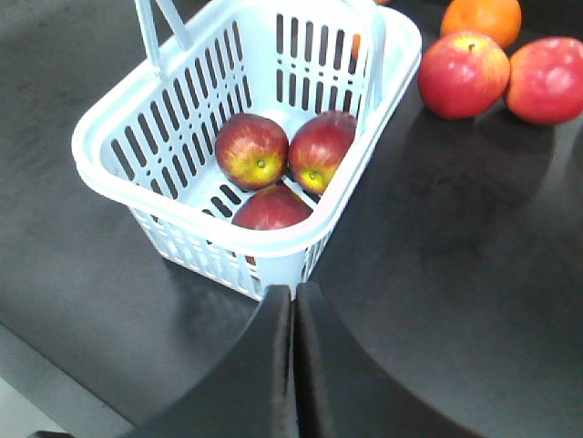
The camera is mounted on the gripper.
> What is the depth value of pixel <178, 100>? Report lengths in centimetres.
Looks like 37.1 centimetres.
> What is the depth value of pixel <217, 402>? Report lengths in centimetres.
Looks like 6.7 centimetres.
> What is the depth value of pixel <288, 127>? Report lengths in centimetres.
Looks like 49.6 centimetres.
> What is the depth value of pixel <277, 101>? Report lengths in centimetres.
Looks like 50.5 centimetres.
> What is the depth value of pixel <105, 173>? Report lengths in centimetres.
Looks like 27.8 centimetres.
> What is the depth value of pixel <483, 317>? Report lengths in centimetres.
Looks like 37.5 centimetres.
